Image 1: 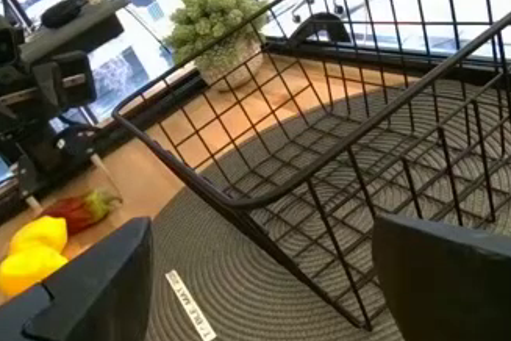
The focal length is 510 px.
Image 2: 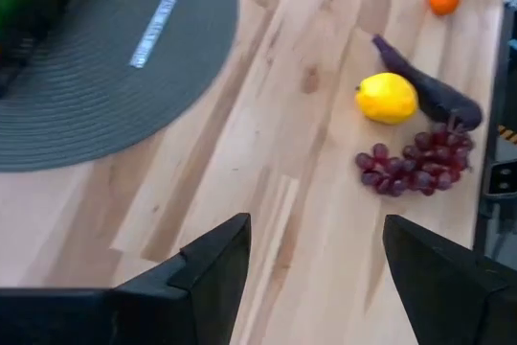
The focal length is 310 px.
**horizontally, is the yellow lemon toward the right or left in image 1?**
left

